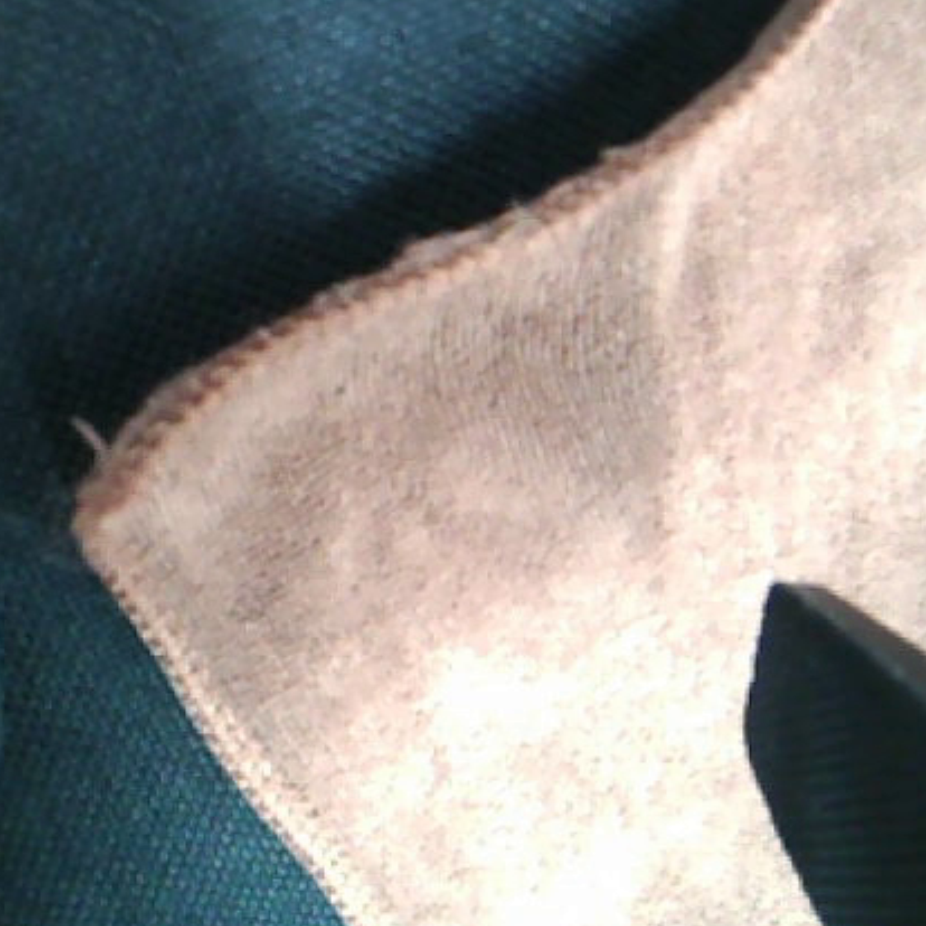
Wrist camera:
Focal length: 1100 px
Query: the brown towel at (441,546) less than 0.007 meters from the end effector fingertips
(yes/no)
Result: no
